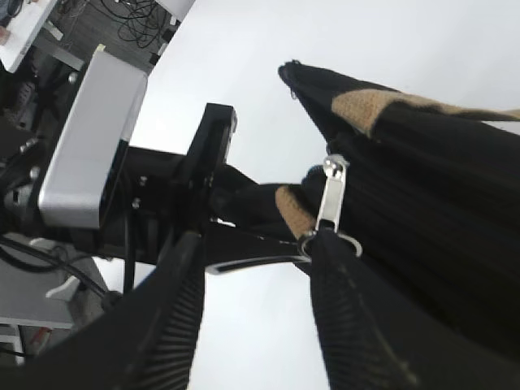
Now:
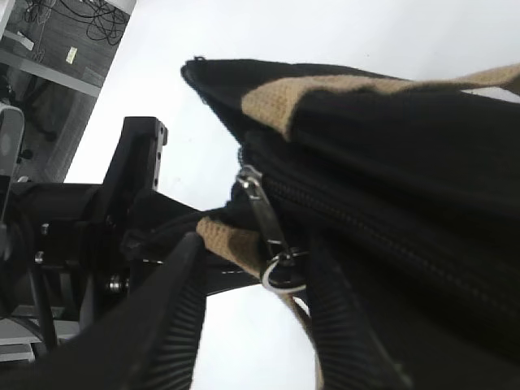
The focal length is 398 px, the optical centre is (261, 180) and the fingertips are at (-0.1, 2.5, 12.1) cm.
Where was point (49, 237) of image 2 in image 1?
[146, 189]
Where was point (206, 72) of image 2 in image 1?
[301, 74]
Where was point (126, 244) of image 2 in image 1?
[215, 200]
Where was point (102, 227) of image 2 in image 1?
[186, 189]
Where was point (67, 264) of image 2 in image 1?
[159, 212]
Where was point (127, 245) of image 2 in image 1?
[216, 201]
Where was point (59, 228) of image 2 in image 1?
[156, 183]
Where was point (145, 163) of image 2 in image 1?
[219, 144]
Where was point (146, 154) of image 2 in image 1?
[220, 137]
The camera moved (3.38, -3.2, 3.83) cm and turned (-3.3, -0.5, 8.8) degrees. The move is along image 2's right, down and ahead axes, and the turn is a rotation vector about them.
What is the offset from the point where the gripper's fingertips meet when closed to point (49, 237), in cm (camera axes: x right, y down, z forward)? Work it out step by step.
Same point in image 1: (146, 189)
Lens distortion: small
Corrected for the turn = (146, 189) rotated by (3.3, 0.5, -8.8) degrees = (151, 183)
Disparity in x = 151 - 49 = 102 px
Pixels from centre = 151 - 261 = -110 px
Depth = (focal length · move right - pixels from centre · move ahead) / disparity = (398 · 3.38 - (-110) · 3.83) / 102 = (1345.24 - (-421.3)) / 102 = 1766.54 / 102 = 17.3 cm
Right of the camera = (x - centre x) · depth / focal length = (49 - 261) · 17.3 / 398 = -9.2 cm
Down from the camera = (y - centre y) · depth / focal length = (237 - 180) · 17.3 / 398 = 2.5 cm
From the fingertips = (right, down, depth) - fingertips = (-9.2, 2.5, 17.3) - (-0.1, 2.5, 12.1) = (-9.1, 0.0, 5.2) cm
Would closing now pinch that exact spot? no
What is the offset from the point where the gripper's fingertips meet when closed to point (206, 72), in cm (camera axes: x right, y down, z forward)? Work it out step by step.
Same point in image 1: (301, 74)
Lens distortion: small
Corrected for the turn = (301, 74) rotated by (3.3, 0.5, -8.8) degrees = (286, 44)
Disparity in x = 286 - 206 = 80 px
Pixels from centre = 286 - 261 = 25 px
Depth = (focal length · move right - pixels from centre · move ahead) / disparity = (398 · 3.38 - 25 · 3.83) / 80 = (1345.24 - 95.75) / 80 = 1249.49 / 80 = 15.6 cm
Right of the camera = (x - centre x) · depth / focal length = (206 - 261) · 15.6 / 398 = -2.2 cm
Down from the camera = (y - centre y) · depth / focal length = (72 - 180) · 15.6 / 398 = -4.2 cm
From the fingertips = (right, down, depth) - fingertips = (-2.2, -4.2, 15.6) - (-0.1, 2.5, 12.1) = (-2.1, -6.7, 3.5) cm
Would closing now pinch that exact spot? no
